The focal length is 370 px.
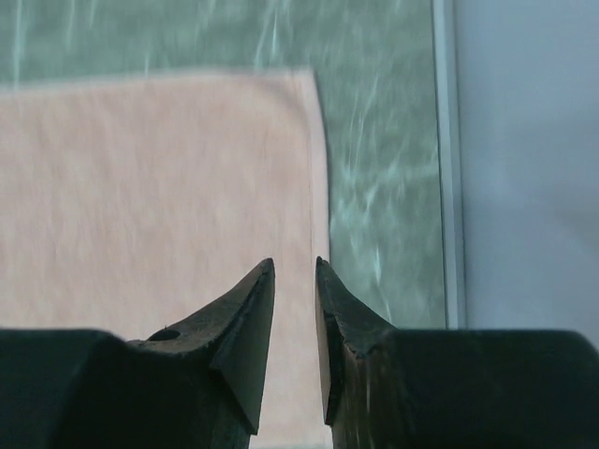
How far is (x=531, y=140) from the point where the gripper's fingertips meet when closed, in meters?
0.19

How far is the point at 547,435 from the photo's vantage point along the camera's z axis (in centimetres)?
2.8

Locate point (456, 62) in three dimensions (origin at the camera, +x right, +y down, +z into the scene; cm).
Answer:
(13.0, -13.9, 31.7)

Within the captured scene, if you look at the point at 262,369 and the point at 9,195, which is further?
the point at 9,195

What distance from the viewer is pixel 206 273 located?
32.9 centimetres

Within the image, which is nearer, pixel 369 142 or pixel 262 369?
pixel 262 369

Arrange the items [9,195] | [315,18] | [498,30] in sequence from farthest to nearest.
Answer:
[9,195] → [315,18] → [498,30]

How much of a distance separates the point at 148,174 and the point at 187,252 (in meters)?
0.08

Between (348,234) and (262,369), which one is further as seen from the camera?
(348,234)

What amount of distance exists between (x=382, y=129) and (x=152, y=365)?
29.5cm

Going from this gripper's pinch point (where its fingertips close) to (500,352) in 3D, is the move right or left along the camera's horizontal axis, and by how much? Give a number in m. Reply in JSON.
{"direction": "right", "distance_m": 0.023}

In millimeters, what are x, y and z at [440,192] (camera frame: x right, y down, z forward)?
(115, -26, 318)

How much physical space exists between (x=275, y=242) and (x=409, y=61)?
19.0 centimetres

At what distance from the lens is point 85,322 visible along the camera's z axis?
337mm

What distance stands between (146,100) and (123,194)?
3.29 inches

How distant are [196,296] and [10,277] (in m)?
0.17

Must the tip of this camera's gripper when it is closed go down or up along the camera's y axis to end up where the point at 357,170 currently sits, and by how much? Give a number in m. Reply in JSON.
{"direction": "up", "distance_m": 0.063}

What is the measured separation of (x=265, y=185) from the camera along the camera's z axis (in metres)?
0.32

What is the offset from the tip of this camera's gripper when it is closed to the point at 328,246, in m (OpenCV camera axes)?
(0.024, 0.002, 0.175)

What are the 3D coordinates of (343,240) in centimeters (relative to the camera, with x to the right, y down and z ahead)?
(3.2, 1.6, 32.3)

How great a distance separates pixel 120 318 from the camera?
13.23 inches

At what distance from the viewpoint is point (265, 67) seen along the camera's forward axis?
307 mm

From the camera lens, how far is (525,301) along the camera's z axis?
0.852 ft

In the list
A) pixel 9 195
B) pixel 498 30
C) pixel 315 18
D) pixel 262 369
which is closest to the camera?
pixel 262 369

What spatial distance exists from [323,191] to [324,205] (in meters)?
0.01

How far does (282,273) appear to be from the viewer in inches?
12.90

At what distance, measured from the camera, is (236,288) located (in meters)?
0.11
